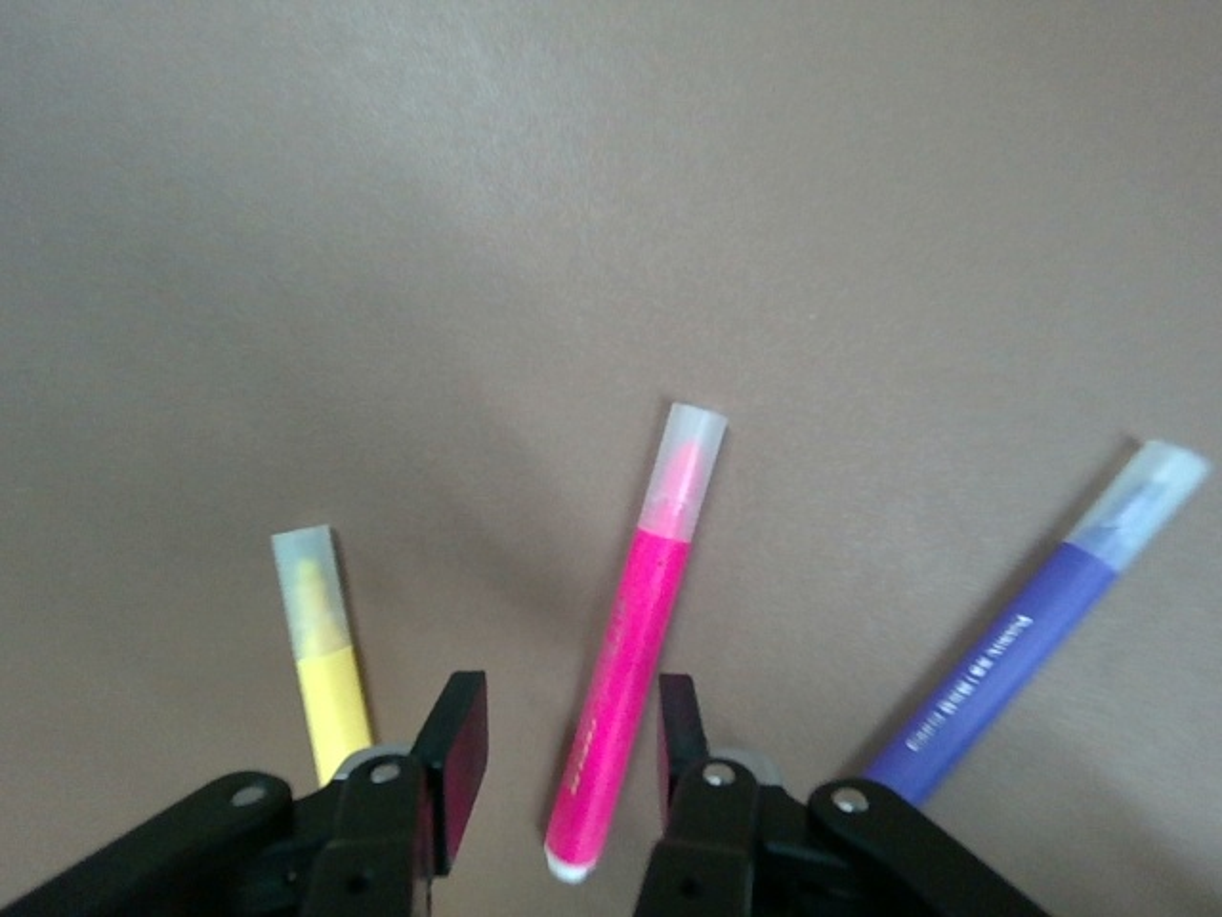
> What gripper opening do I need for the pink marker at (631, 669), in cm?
1.6
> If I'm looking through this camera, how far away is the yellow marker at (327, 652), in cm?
20.3
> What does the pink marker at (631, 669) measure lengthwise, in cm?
13.3
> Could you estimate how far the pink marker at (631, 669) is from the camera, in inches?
7.7
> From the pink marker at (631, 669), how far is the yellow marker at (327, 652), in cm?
8.4
